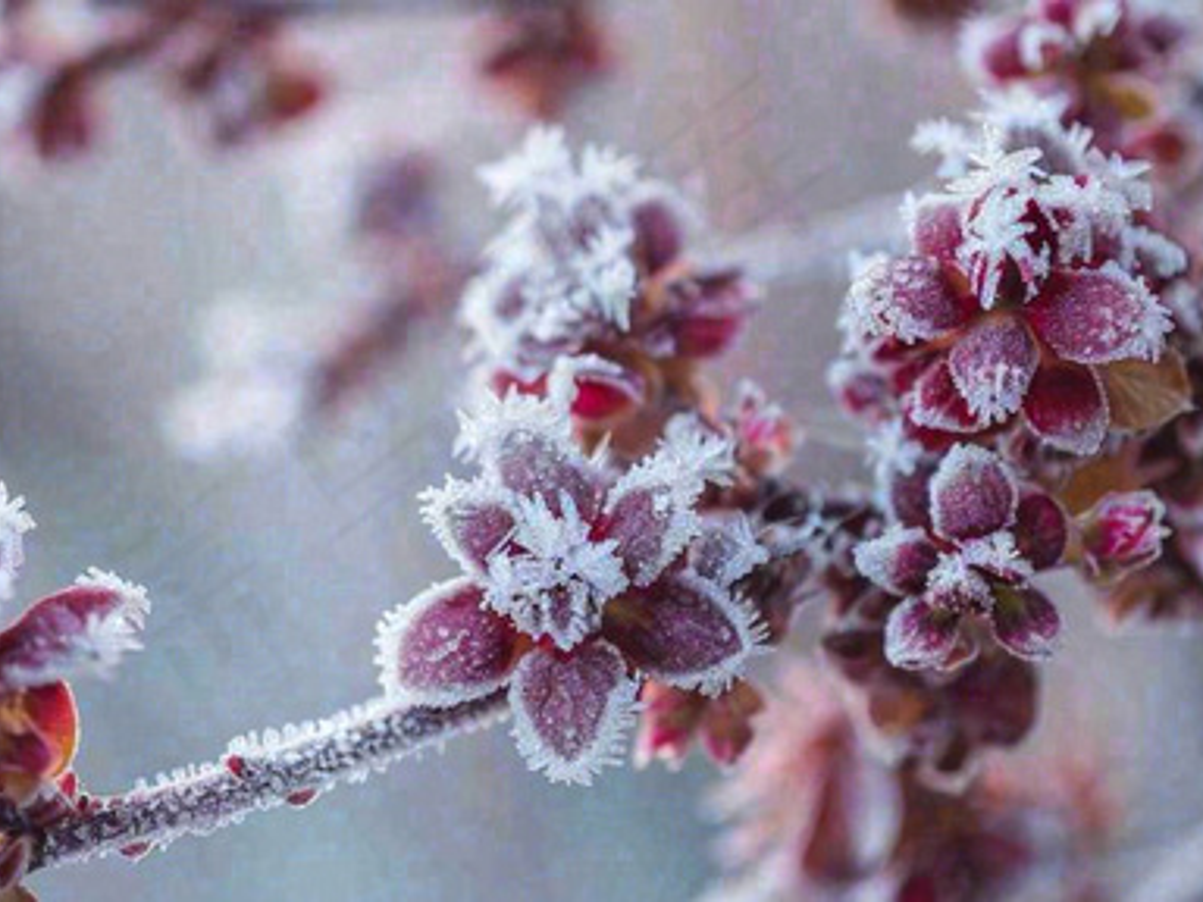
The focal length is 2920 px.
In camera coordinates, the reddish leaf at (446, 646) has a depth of 192mm.
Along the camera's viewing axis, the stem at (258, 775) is 191mm out.
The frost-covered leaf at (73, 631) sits 188mm from the camera.
